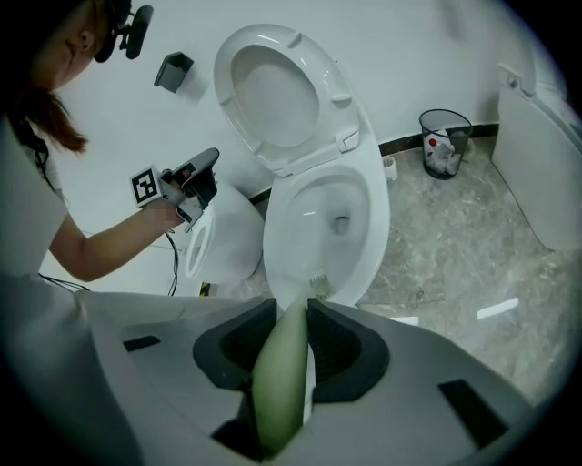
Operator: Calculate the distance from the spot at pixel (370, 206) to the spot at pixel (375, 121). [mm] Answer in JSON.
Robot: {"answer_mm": 622}
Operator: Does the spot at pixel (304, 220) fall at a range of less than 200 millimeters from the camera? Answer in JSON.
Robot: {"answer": false}
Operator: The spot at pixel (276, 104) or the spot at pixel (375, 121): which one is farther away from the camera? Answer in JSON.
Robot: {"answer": "spot at pixel (375, 121)"}
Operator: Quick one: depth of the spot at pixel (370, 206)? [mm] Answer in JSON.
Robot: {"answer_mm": 266}
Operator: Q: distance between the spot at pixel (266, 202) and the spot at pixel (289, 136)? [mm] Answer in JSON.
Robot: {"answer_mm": 853}
